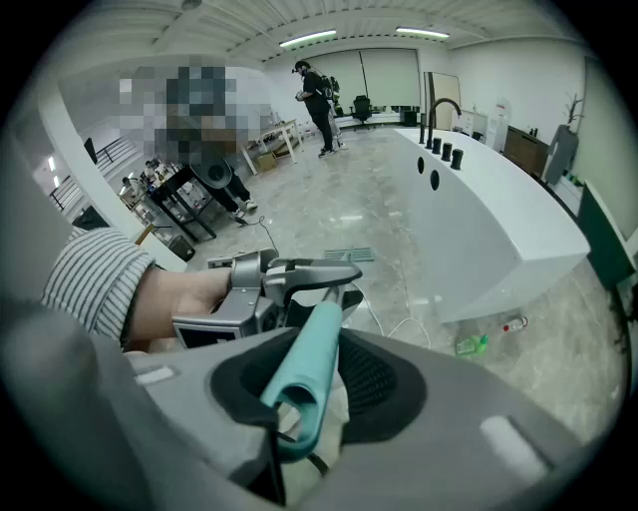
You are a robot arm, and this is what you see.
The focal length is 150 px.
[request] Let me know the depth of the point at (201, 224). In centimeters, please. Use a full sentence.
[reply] The range from the camera to the point at (201, 224) is 146.5 cm.
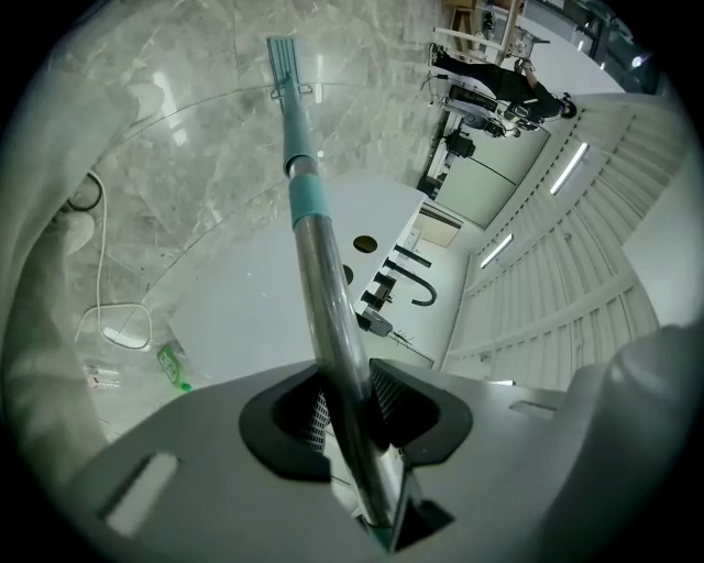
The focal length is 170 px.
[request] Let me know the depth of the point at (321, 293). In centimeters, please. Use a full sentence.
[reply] The range from the camera to the point at (321, 293) is 10.8 cm.
